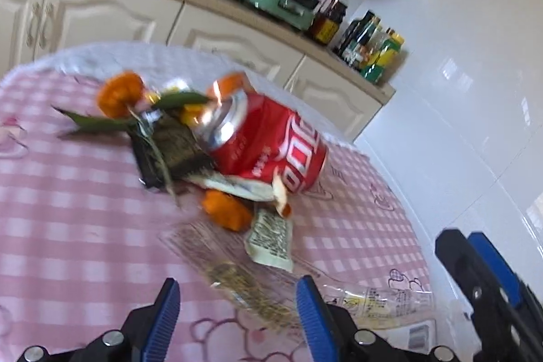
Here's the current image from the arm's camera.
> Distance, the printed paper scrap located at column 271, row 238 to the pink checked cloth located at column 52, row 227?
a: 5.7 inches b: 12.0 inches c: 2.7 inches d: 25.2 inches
a
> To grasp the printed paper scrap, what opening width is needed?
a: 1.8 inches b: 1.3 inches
b
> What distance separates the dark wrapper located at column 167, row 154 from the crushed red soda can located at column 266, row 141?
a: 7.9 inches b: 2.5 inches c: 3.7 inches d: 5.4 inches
c
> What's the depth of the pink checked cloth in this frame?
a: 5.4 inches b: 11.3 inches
a
